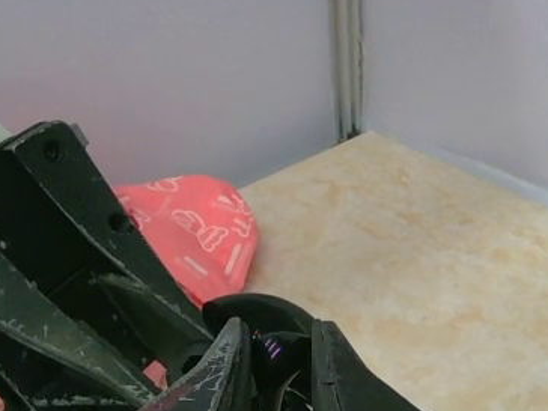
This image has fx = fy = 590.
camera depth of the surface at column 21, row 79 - 25.9 inches.
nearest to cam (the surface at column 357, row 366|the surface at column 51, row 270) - The surface at column 357, row 366.
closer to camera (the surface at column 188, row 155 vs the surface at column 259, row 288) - The surface at column 259, row 288.
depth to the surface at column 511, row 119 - 28.3 inches.
